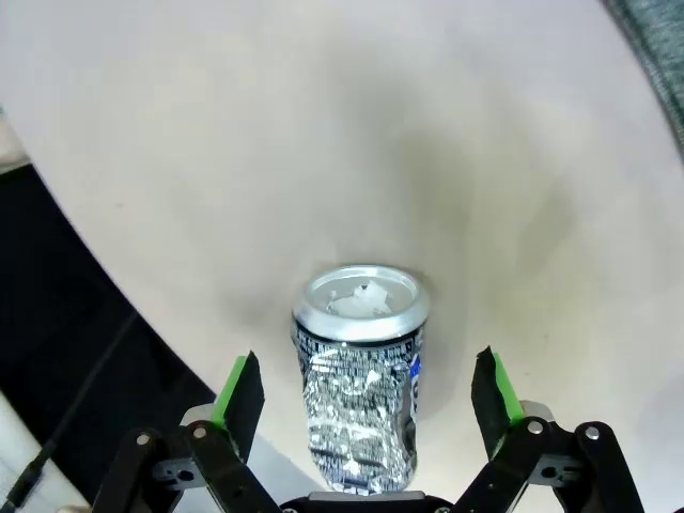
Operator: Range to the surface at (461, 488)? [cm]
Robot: Its depth is about 22.5 cm.
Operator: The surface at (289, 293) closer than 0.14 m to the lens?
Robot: no
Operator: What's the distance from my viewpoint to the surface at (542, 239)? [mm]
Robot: Around 144 mm.
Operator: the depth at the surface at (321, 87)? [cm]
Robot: It's roughly 13.8 cm from the lens.
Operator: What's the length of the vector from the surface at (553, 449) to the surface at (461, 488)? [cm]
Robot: Best guess: 17.5 cm.
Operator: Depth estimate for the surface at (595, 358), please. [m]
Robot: Roughly 0.161 m.
